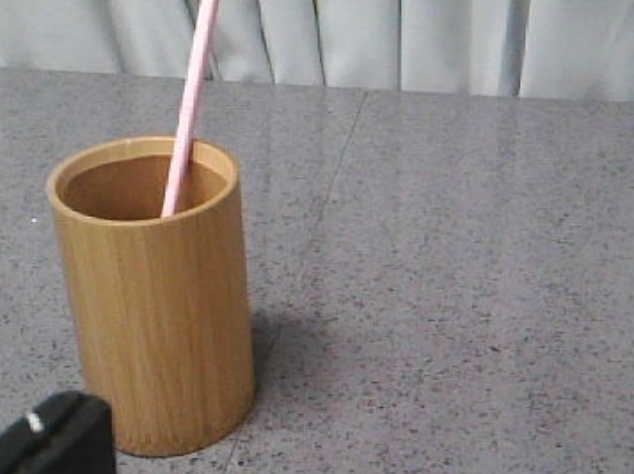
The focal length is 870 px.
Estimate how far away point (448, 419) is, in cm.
43.7
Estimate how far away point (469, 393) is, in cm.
45.5
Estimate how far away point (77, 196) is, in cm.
39.6
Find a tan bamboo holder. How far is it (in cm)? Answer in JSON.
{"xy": [155, 283], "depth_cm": 36.6}
